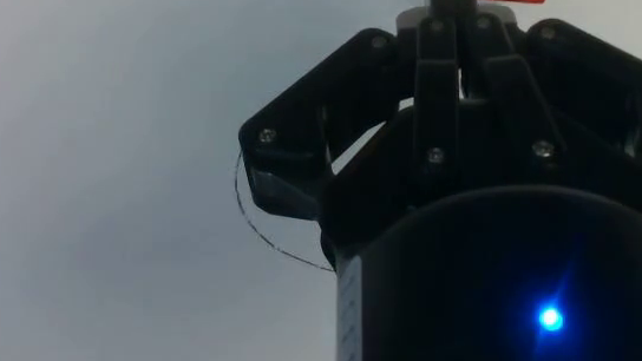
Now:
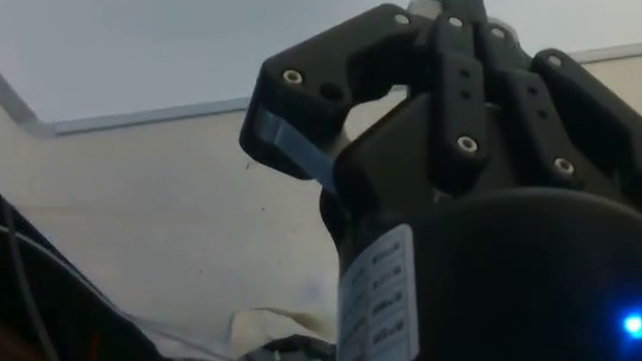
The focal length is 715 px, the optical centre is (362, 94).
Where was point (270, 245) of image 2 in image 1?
out of view
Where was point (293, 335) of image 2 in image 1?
out of view
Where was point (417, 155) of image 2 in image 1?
moved
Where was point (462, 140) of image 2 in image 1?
moved
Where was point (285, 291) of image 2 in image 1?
out of view
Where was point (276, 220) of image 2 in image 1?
out of view
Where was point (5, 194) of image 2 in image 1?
out of view
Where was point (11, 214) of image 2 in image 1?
out of view
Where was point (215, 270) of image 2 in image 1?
out of view
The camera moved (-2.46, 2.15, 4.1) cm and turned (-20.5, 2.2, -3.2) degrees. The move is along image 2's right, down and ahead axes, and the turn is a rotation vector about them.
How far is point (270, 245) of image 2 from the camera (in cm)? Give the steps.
Match in image 1: out of view, so can't triangulate
Estimated depth ≈ 74.0 cm
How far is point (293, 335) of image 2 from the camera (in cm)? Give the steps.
Match in image 1: out of view, so can't triangulate
Estimated depth ≈ 89.5 cm
